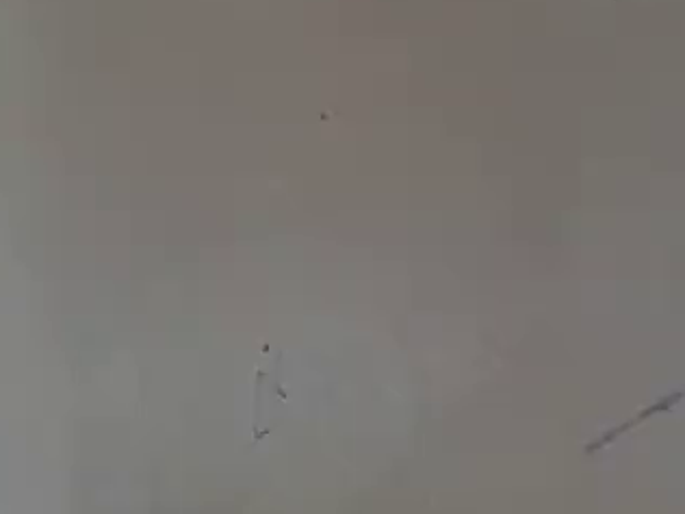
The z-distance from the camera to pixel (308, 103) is 30 centimetres.
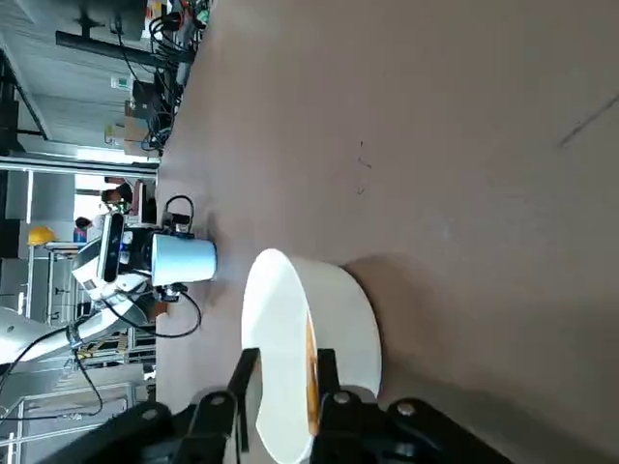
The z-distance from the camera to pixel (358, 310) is 20 centimetres.
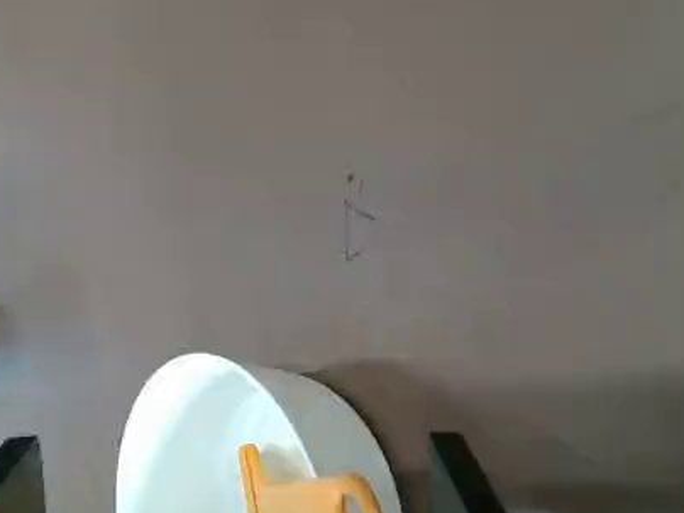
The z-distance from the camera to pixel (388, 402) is 23 centimetres.
